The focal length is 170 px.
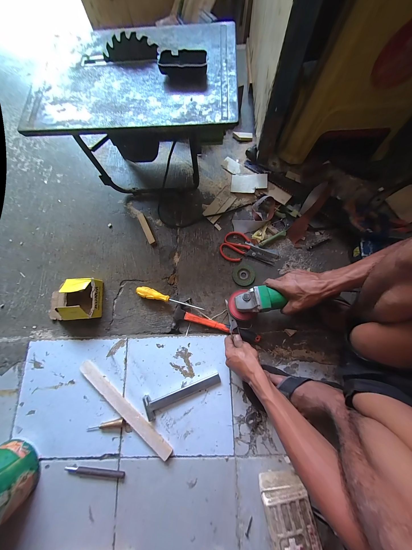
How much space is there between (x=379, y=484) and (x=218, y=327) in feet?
1.202

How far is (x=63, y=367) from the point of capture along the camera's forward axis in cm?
50.3

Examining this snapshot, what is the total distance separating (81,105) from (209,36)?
348 mm

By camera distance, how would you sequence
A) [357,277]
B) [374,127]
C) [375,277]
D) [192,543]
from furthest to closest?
[374,127]
[192,543]
[357,277]
[375,277]

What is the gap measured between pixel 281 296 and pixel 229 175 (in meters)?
0.459

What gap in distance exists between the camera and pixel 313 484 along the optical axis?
10.08 inches

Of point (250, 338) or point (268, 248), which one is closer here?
point (250, 338)

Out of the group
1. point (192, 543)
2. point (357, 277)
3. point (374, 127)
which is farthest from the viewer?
point (374, 127)

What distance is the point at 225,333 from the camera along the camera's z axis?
0.520m

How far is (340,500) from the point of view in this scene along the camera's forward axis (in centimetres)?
23.3

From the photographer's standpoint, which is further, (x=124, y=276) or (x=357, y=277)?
(x=124, y=276)

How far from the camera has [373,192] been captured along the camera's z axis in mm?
589

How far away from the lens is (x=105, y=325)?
54.0 cm

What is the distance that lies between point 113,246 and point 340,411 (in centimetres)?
71.7

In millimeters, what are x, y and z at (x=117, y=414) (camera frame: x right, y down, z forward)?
(-237, 370, 465)

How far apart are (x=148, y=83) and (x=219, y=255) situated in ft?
1.474

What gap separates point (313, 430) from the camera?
1.024ft

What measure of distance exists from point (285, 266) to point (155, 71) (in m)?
0.600

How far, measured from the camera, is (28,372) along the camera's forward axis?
0.500 m

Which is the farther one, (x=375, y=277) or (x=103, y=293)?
(x=103, y=293)

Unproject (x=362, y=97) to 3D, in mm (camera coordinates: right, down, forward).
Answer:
(397, -449, 444)

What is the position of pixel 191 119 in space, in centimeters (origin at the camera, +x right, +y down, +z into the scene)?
(-3.1, -33.3, 37.6)

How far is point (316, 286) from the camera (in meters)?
0.380
